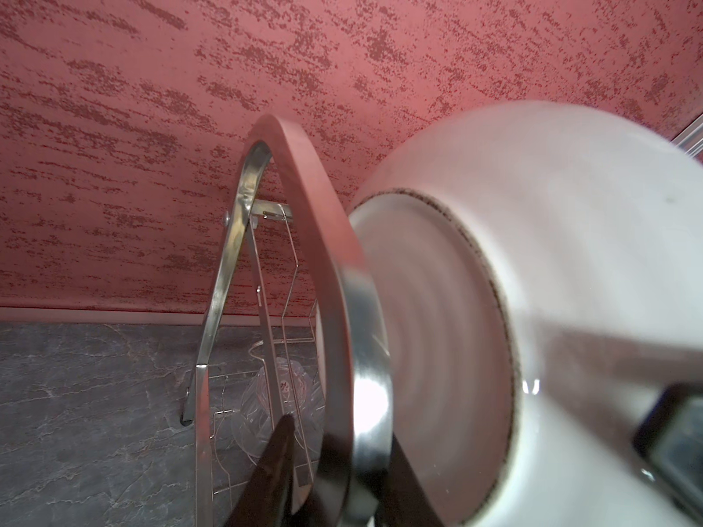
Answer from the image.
* **gap fingertips the shiny silver rack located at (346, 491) (m):** 0.032
